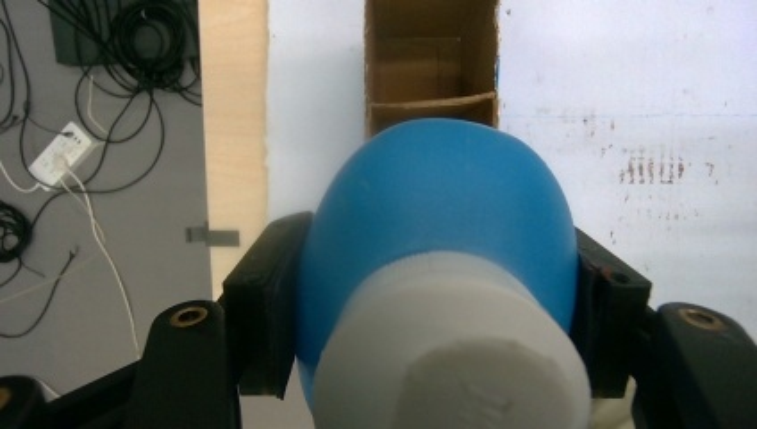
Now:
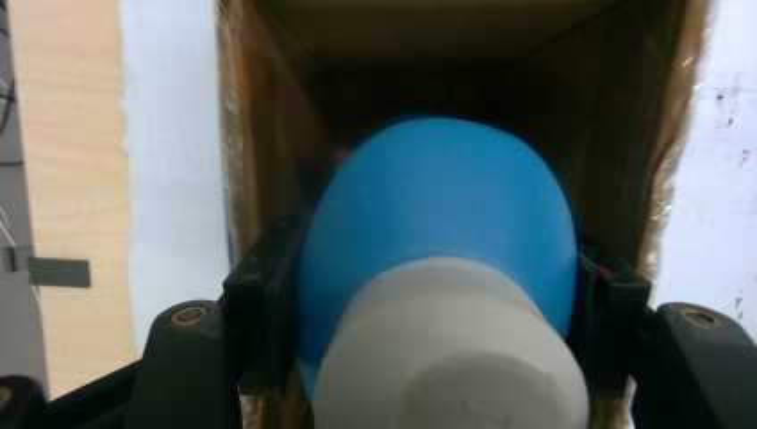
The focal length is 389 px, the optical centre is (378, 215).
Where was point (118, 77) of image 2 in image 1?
[261, 126]
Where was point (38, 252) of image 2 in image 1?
[210, 227]
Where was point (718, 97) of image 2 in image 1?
[584, 120]
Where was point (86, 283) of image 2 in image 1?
[237, 244]
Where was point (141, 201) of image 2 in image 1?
[273, 193]
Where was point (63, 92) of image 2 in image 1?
[231, 136]
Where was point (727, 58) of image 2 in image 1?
[585, 100]
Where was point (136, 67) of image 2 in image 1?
[273, 121]
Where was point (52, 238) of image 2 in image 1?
[219, 218]
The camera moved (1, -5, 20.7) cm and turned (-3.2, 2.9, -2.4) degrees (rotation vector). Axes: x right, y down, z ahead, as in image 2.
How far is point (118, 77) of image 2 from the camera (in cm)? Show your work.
In image 1: (261, 126)
Lens distortion: small
With the camera's turn undone = (261, 126) rotated by (3.2, -2.9, 2.4) degrees = (242, 96)
Disparity in x = 242 − 118 = 124 px
Pixels from centre = 242 − 378 = -136 px
Depth = (focal length × move right − pixels from centre × move ahead) ÷ disparity = (389 × 1 − (-136) × 20.7) ÷ 124 = (389 − (-2815.2)) ÷ 124 = 3204.2 ÷ 124 = 25.8 cm
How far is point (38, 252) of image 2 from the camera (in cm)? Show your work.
In image 1: (210, 227)
Lens distortion: small
With the camera's turn undone = (210, 227) rotated by (3.2, -2.9, 2.4) degrees = (186, 198)
Disparity in x = 186 − 38 = 148 px
Pixels from centre = 186 − 378 = -192 px
Depth = (focal length × move right − pixels from centre × move ahead) ÷ disparity = (389 × 1 − (-192) × 20.7) ÷ 148 = (389 − (-3974.4)) ÷ 148 = 4363.4 ÷ 148 = 29.5 cm
